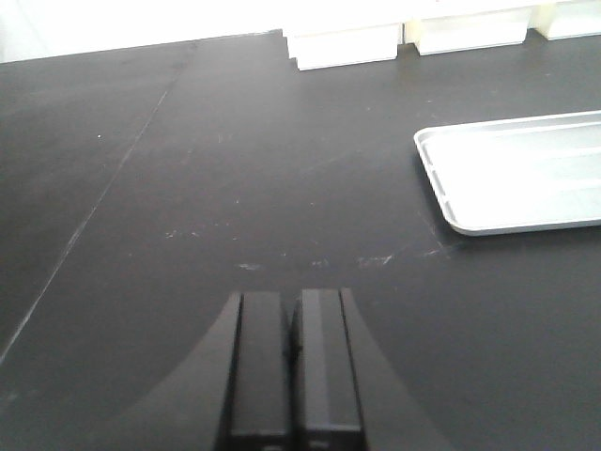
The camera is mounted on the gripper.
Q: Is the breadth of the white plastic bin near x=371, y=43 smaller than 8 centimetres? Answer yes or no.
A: Yes
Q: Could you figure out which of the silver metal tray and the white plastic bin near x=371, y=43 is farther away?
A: The white plastic bin
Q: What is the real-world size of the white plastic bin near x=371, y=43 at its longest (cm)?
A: 13.9 centimetres
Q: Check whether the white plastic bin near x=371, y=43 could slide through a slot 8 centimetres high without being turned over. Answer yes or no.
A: Yes
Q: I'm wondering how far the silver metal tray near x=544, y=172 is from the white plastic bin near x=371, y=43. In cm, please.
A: 29.7 centimetres
